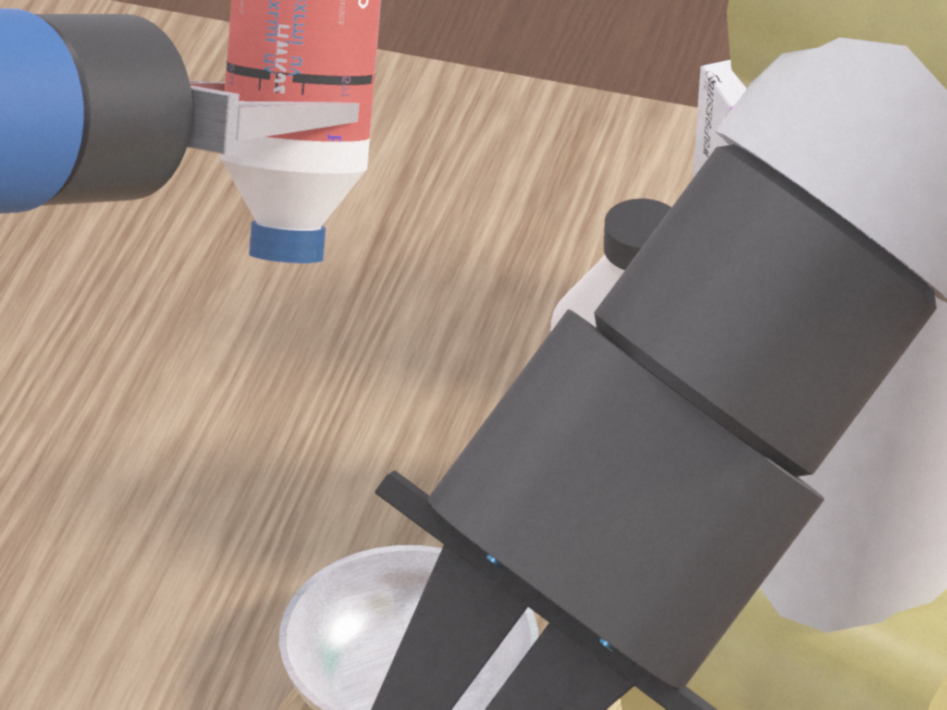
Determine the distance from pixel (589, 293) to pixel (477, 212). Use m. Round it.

0.3

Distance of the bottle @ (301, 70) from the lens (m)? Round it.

1.4

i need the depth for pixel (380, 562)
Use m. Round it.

1.4

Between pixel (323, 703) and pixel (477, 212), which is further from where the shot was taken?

pixel (477, 212)

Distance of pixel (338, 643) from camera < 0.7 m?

Nope

